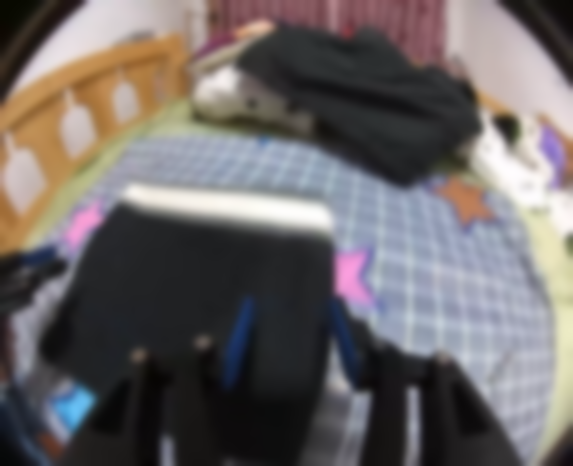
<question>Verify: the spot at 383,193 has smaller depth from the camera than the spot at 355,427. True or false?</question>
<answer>False</answer>
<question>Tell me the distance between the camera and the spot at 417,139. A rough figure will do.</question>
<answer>Approximately 301 millimetres</answer>
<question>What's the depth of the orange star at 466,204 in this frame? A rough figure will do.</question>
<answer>Approximately 321 millimetres</answer>
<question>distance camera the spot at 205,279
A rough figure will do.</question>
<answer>Approximately 175 millimetres</answer>
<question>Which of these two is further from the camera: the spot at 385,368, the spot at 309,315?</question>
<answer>The spot at 309,315</answer>
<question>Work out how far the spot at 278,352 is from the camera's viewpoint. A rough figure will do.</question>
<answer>Approximately 142 millimetres</answer>
